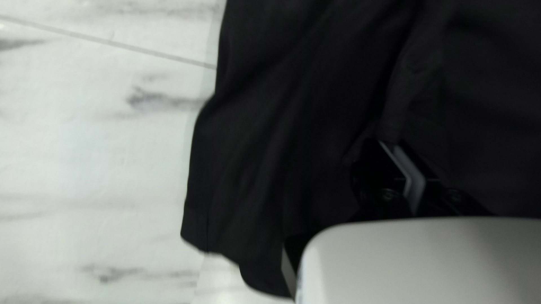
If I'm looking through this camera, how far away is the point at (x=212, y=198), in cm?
19.1 centimetres

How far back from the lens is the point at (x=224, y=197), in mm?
191 millimetres

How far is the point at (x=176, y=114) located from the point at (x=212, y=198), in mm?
58 millimetres

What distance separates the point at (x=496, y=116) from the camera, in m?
0.198 metres

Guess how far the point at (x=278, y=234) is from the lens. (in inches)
8.2 inches

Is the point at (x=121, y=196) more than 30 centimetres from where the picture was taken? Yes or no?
no

